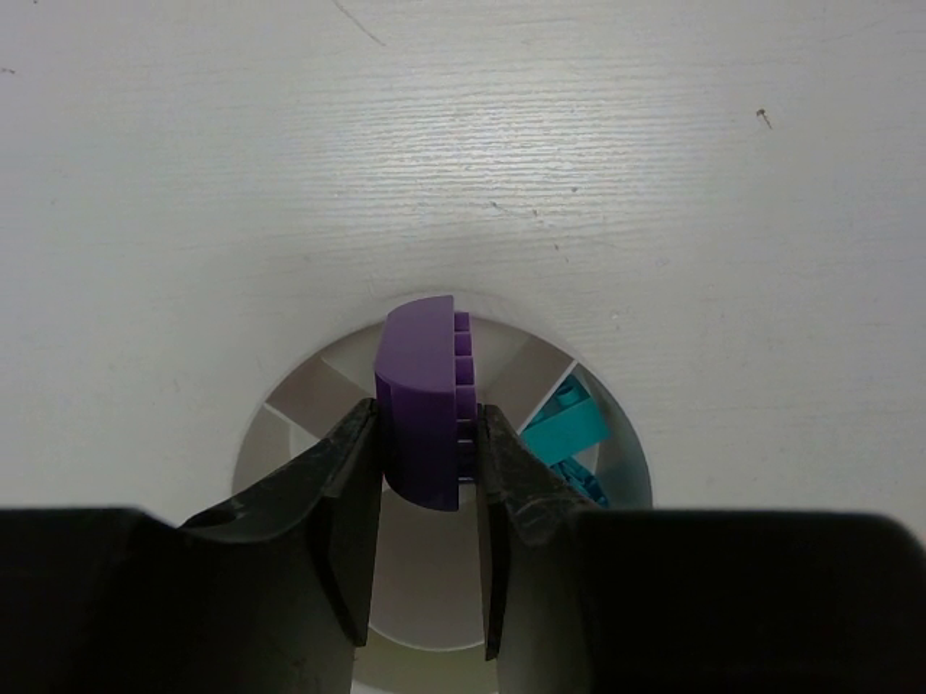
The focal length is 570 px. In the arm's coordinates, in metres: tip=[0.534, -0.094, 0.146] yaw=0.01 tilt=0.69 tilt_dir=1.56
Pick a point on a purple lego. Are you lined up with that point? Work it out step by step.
Purple lego: pixel (420, 383)
Where the gripper would land if lowered straight down: (431, 416)
Error right in the picture ≈ -0.003 m
Error up in the picture ≈ 0.013 m
Picture right, in the arm's axes = (cos(yaw), sin(yaw)) = (cos(0.01), sin(0.01)) = (1.000, 0.010)
Picture up, in the arm's axes = (-sin(yaw), cos(yaw)) = (-0.010, 1.000)
Move = error right × picture right + error up × picture up = -0.003 × (1.000, 0.010) + 0.013 × (-0.010, 1.000) = (-0.003, 0.013) m
Goal = tip + move = (0.534, -0.094) + (-0.003, 0.013) = (0.531, -0.081) m
Distance to move = √((-0.003)² + 0.013²) = 0.013 m
Lined up (within 0.02 m)? 0.013 < 0.02, so yes
